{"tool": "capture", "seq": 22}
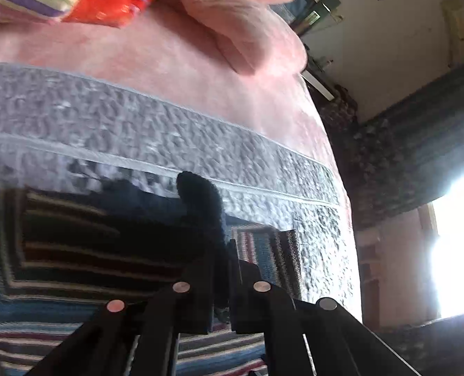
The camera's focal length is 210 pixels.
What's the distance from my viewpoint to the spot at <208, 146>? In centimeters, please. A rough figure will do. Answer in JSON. {"answer_cm": 40}
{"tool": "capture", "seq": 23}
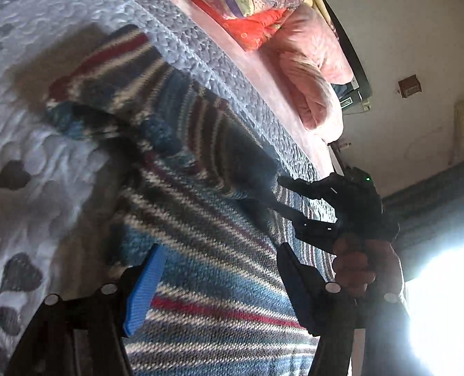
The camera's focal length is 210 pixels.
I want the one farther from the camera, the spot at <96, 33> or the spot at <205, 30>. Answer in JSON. {"answer": "spot at <205, 30>"}
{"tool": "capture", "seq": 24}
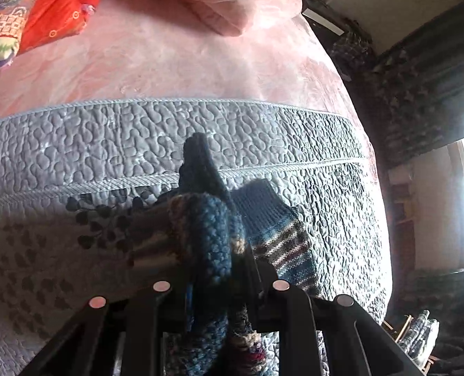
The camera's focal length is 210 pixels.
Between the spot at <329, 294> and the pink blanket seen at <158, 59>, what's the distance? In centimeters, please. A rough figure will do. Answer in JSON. {"answer_cm": 66}
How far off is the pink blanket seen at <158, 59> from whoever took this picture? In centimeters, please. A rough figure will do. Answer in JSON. {"answer_cm": 36}
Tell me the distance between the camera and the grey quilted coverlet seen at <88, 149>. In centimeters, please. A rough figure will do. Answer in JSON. {"answer_cm": 27}
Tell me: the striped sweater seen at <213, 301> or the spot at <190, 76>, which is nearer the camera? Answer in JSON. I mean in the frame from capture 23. {"answer": "striped sweater seen at <213, 301>"}
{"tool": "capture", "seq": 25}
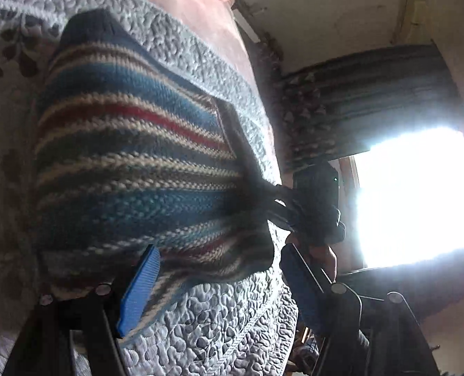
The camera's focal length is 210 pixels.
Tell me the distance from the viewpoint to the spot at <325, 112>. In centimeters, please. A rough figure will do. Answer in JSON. {"answer_cm": 208}
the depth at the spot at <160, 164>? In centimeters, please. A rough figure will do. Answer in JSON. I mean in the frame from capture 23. {"answer_cm": 16}
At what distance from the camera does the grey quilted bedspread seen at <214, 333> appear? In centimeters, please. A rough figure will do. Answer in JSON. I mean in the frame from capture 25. {"answer_cm": 24}
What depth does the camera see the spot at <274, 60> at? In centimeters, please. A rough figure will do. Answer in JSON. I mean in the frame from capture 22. {"answer_cm": 54}
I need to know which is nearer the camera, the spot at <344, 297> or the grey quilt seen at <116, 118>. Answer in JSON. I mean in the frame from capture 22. {"answer": "grey quilt seen at <116, 118>"}
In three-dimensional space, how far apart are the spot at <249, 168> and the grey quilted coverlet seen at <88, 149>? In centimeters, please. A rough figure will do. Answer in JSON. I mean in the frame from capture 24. {"answer_cm": 28}
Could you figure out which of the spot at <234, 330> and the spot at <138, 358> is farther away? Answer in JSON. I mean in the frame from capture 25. {"answer": "spot at <234, 330>"}
